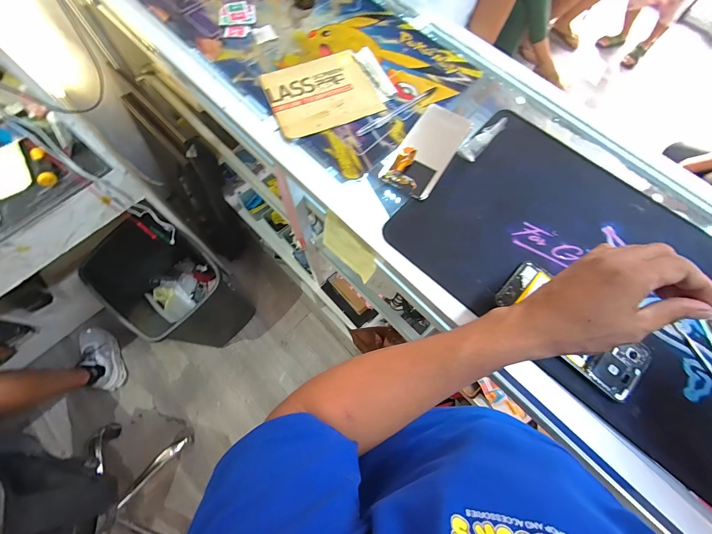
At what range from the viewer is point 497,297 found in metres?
0.377

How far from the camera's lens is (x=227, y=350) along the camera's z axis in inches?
53.77

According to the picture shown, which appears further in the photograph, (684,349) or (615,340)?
(684,349)

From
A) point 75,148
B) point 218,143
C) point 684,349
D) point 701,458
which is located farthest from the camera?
point 218,143

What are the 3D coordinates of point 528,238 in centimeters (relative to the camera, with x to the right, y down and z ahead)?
(22.2, -3.6, 41.1)

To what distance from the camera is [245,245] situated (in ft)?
4.876

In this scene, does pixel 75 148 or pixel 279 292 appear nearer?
pixel 75 148

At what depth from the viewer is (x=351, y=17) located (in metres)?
0.555

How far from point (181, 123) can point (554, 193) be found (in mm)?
1217

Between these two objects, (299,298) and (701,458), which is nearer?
(701,458)

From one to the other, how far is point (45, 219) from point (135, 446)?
0.960 metres

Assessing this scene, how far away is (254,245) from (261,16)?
41.30 inches

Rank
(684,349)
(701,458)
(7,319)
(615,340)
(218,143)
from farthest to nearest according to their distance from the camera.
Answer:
(7,319) → (218,143) → (684,349) → (701,458) → (615,340)

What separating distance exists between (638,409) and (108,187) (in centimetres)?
107.6

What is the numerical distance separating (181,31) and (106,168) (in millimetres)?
428

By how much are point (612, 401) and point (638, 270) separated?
0.556 ft

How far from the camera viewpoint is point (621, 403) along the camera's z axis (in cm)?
33.6

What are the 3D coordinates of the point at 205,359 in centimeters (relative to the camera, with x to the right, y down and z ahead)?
(-63.5, 39.2, 135.2)

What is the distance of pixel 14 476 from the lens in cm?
76.0

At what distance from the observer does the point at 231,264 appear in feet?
4.893

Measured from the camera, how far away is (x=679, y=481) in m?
0.317

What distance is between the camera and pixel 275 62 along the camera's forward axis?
513 mm

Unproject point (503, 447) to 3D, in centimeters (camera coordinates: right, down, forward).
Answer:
(12.5, 15.3, 27.1)
